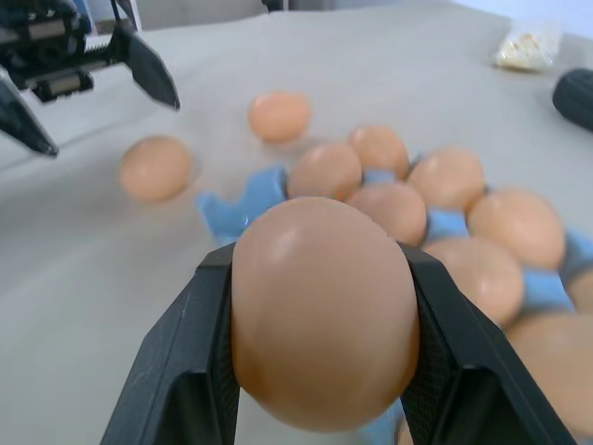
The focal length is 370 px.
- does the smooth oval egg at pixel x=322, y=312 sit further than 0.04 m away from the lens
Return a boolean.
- True
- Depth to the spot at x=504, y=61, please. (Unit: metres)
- 0.443 m
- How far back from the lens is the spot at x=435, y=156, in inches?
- 8.1 in
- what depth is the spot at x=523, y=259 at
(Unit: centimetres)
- 15.9 cm
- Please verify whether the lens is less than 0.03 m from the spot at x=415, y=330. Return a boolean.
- False
